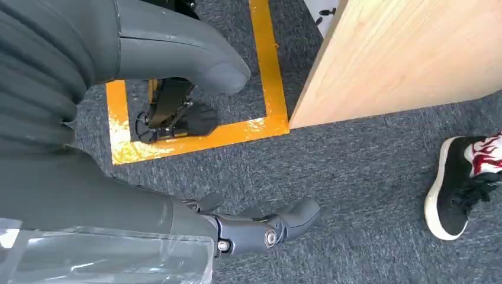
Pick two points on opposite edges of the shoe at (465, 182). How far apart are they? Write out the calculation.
Real size ≈ 28.0 cm
Edges: (448, 240), (480, 136)
Apparent size = sqrt((480 - 448)^2 + (240 - 136)^2) = 109 px
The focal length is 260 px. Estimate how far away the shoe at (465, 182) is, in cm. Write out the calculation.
Depth = focal length * real size / apparent size = 260 * 28.0 / 109 = 66.8 cm
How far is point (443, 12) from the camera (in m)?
0.290
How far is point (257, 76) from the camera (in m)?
0.795
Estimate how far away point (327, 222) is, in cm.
71.3
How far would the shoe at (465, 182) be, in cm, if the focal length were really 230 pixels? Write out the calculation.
Depth = focal length * real size / apparent size = 230 * 28.0 / 109 = 59.1 cm
